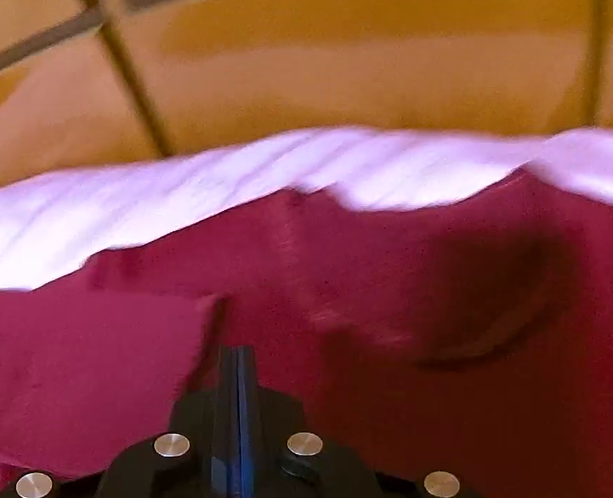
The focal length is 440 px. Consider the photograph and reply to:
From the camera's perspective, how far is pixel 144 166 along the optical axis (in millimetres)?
351

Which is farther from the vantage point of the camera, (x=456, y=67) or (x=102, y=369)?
(x=456, y=67)

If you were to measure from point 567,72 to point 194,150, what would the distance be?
1.186 feet

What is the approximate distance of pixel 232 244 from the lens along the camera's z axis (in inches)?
9.00

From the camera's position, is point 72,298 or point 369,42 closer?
point 72,298

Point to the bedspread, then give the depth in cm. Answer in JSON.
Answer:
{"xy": [94, 217], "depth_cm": 32.3}

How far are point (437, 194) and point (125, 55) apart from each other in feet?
0.962

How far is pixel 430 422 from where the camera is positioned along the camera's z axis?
158 millimetres

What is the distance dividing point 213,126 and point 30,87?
0.684 feet

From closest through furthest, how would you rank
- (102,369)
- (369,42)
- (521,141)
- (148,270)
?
(102,369) → (148,270) → (521,141) → (369,42)

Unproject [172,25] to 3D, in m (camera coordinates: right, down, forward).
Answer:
(-0.107, -0.190, 0.323)

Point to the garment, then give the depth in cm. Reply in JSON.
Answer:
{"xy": [591, 416], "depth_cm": 14.2}

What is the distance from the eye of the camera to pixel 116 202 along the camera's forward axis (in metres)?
0.327

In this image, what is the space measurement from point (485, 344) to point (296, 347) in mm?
82

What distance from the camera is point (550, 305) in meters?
0.174

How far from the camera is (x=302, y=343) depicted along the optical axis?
19.0 centimetres

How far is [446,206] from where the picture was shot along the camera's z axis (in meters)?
0.219

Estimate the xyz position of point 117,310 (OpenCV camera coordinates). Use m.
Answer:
(-0.099, 0.033, 0.215)

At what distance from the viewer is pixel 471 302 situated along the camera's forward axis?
0.185 meters
